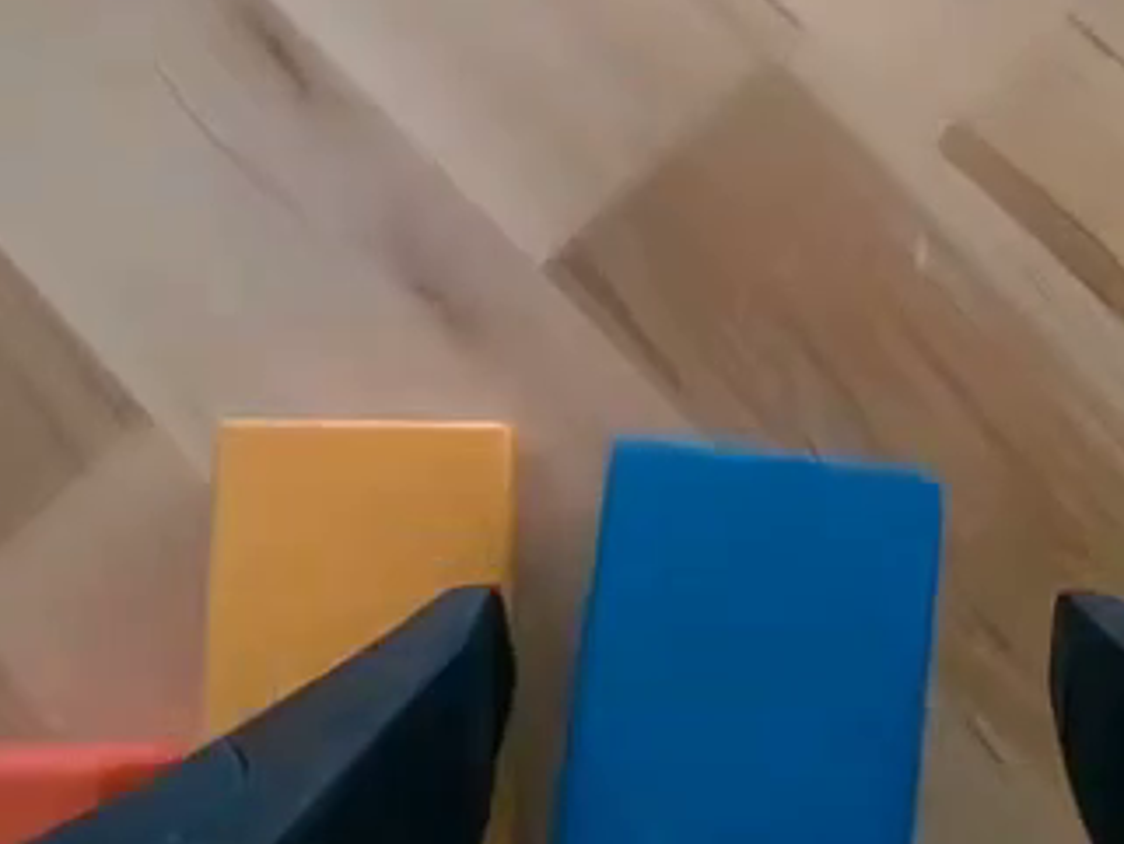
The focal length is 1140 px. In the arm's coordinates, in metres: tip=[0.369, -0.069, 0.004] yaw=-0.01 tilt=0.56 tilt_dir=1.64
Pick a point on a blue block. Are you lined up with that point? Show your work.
Blue block: pixel (733, 740)
Spot straight below the gripper: (790, 635)
Error right in the image: about -0.006 m
Error up in the image: about -0.009 m
Image right, in the arm's axes = (cos(yaw), sin(yaw)) = (cos(-0.01), sin(-0.01)) = (1.000, -0.010)
Image up, in the arm's axes = (-sin(yaw), cos(yaw)) = (0.010, 1.000)
Move = error right * image right + error up * image up = -0.006 * (1.000, -0.010) + (-0.009) * (0.010, 1.000) = (-0.006, -0.009) m
Goal = tip + move = (0.369, -0.069) + (-0.006, -0.009) = (0.363, -0.078) m
Distance to move = sqrt((-0.006)^2 + (-0.009)^2) = 0.011 m
Lined up (within 0.02 m)? 0.011 < 0.02, so yes
